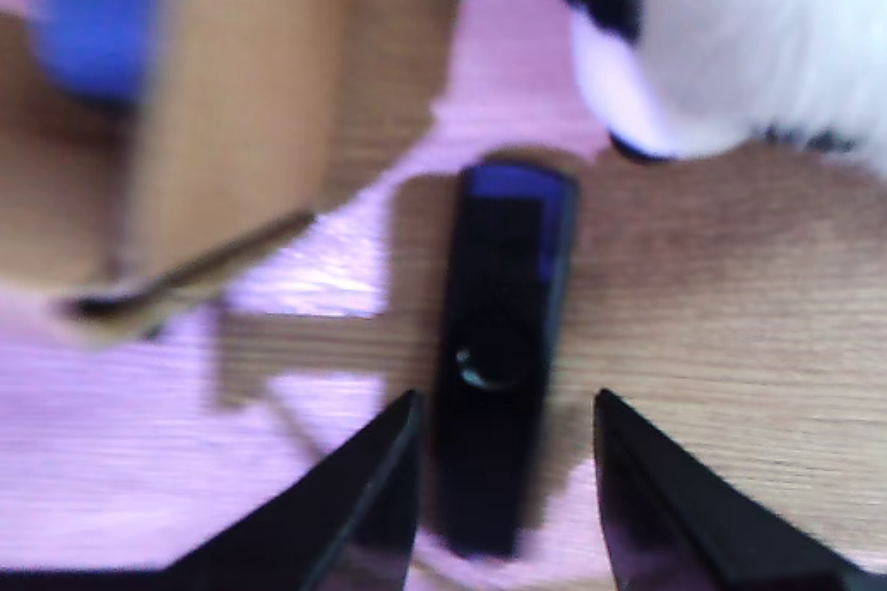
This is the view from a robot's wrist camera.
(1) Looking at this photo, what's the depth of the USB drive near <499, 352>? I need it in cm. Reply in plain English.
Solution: The z-distance from the camera to the USB drive near <499, 352> is 13.1 centimeters.
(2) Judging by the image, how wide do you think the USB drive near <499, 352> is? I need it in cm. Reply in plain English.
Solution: The width of the USB drive near <499, 352> is 1.9 centimeters.
